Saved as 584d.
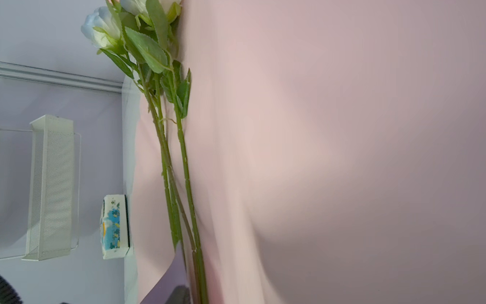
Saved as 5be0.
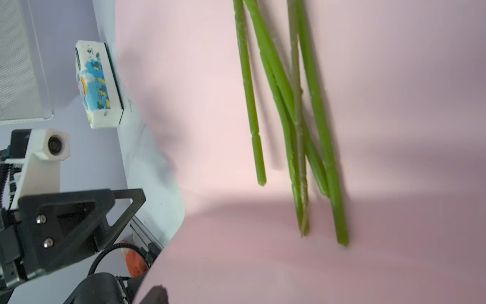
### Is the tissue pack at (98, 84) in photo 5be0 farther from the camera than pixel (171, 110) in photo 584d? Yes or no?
Yes

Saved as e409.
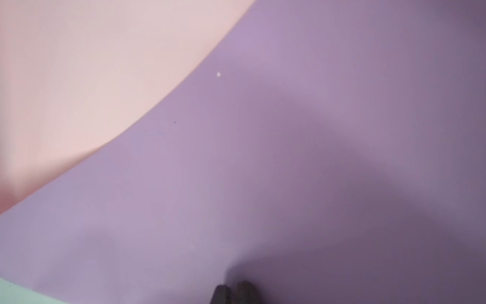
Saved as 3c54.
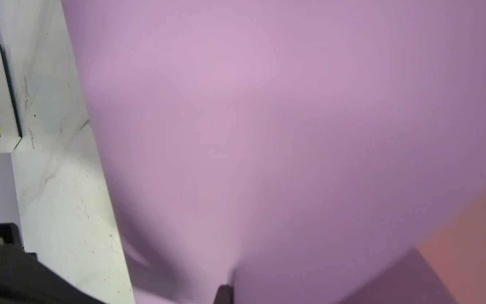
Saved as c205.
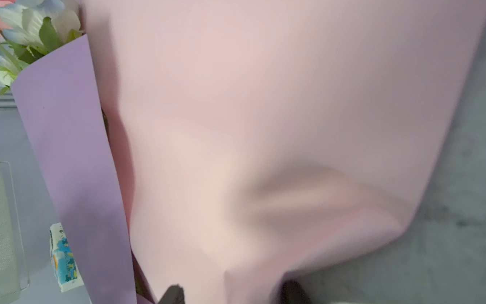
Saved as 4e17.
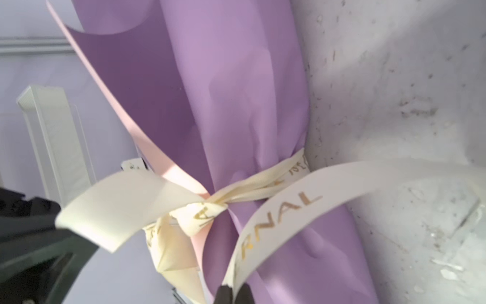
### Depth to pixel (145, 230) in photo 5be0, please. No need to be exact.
52 centimeters

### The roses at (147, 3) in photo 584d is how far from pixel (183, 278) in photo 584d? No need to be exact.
25 centimeters

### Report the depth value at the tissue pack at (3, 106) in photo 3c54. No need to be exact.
34 centimeters

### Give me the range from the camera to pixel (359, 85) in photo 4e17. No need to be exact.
13 centimeters

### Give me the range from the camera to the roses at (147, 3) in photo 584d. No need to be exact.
25 centimeters

